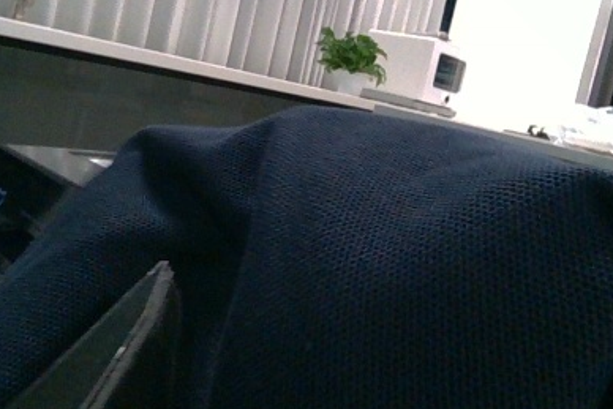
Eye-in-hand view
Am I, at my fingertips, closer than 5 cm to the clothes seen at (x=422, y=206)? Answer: Yes.
